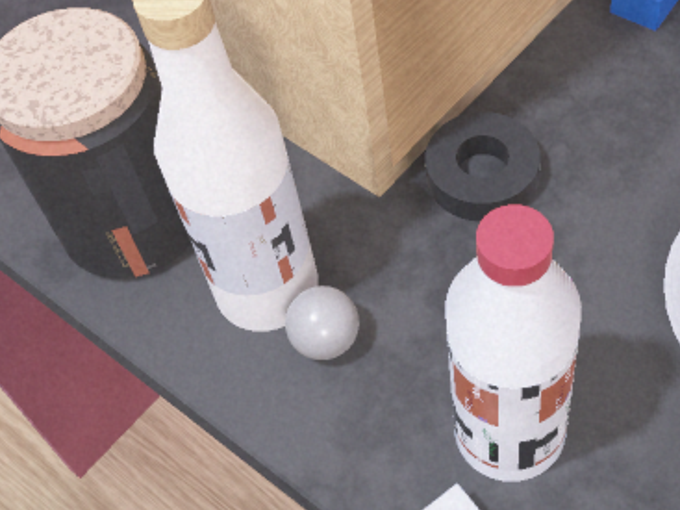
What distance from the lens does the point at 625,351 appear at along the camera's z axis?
58.7 cm

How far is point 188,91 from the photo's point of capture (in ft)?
1.547

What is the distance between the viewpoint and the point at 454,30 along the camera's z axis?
0.709 m

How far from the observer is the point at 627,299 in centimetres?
60.4

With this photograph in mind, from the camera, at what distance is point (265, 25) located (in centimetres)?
60.3

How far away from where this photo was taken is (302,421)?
1.932ft

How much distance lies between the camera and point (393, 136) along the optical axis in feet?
2.189

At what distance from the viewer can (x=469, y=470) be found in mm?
563
